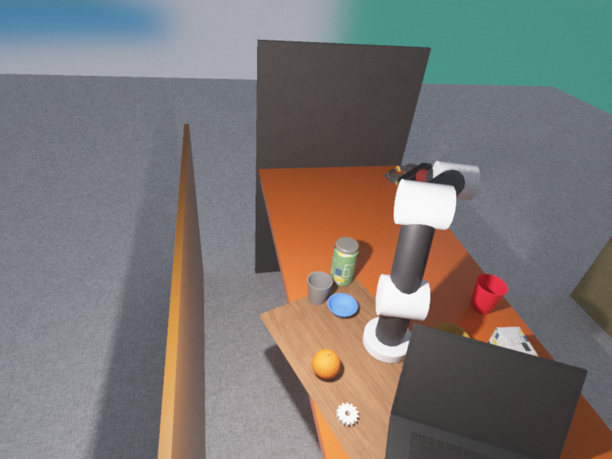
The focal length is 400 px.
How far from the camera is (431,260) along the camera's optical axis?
137.8 cm

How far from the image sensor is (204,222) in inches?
98.36

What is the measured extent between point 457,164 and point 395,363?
56.6 centimetres

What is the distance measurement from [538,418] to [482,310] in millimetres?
375

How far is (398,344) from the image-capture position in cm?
103.3

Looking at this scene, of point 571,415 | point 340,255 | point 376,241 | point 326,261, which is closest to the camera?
point 571,415

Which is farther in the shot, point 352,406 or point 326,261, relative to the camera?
point 326,261

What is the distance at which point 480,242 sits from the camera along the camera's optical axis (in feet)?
8.468

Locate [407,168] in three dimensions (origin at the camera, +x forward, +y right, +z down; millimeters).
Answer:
(1312, 336, -202)

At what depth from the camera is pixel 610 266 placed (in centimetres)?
200.1

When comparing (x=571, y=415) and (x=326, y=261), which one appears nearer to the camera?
(x=571, y=415)

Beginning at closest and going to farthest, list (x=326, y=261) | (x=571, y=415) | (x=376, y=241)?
(x=571, y=415) → (x=326, y=261) → (x=376, y=241)

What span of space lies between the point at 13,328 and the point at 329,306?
1528 millimetres

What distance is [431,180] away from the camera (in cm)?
94.6

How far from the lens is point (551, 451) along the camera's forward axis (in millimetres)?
846

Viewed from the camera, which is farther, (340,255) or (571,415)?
(340,255)

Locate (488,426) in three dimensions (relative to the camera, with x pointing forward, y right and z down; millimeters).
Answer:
(867, 400, 432)

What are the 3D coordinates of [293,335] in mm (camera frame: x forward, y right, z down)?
(1074, -34, 288)

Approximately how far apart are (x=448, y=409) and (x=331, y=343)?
0.324 meters

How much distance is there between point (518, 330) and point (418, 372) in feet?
1.206

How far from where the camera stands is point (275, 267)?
2179 mm

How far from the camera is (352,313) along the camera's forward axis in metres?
1.134

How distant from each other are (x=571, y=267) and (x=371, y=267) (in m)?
1.830
